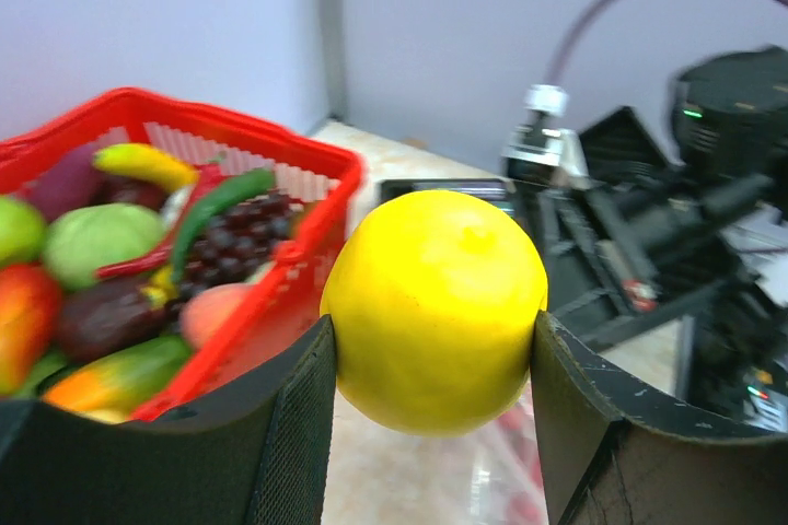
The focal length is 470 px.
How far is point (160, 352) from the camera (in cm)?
37.6
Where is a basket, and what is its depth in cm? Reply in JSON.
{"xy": [194, 130], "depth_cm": 52.2}
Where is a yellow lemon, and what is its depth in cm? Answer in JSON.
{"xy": [436, 294], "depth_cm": 12.3}
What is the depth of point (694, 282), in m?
0.509
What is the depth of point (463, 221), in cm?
13.4
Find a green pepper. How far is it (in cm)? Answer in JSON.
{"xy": [248, 185], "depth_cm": 48.3}
